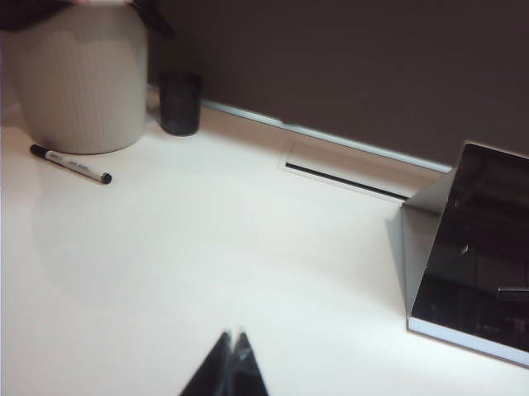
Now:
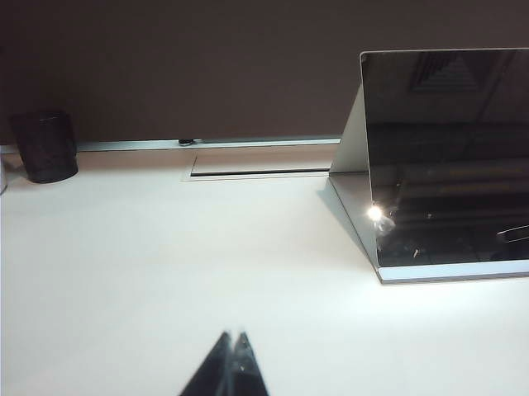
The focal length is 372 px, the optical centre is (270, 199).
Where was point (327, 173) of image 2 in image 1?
[402, 202]
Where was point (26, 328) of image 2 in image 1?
[155, 272]
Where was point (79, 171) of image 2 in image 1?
[199, 129]
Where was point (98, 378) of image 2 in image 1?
[197, 328]
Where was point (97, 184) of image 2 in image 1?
[211, 149]
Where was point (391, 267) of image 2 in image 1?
[421, 320]
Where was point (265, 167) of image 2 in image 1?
[350, 176]
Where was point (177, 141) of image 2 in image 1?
[280, 120]
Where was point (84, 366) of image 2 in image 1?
[189, 316]
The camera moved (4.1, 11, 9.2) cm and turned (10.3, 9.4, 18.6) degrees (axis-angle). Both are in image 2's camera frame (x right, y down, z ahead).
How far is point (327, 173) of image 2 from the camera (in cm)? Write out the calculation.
Match in image 1: (402, 202)
Lens distortion: small
Without the rotation = (402, 202) rotated by (-10.3, -9.4, -18.6) degrees = (343, 236)
Shift in y = 236 - 173 = 63 px
Pixels from centre = 236 - 199 = 37 px
Depth = (focal length * move down - pixels from centre * move ahead) / shift = (372 * 11 - 37 * 9.2) / 63 = (4092 - 340.4) / 63 = 3751.6 / 63 = 59.5 cm
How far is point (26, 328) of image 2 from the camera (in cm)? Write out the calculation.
Match in image 1: (155, 272)
Lens distortion: small
Without the rotation = (155, 272) rotated by (-10.3, -9.4, -18.6) degrees = (121, 400)
Shift in x = 121 - 26 = 95 px
Pixels from centre = 121 - 270 = -149 px
Depth = (focal length * move right - pixels from centre * move ahead) / shift = (372 * 4.1 - (-149) * 9.2) / 95 = (1525.2 - (-1370.8)) / 95 = 2896 / 95 = 30.5 cm
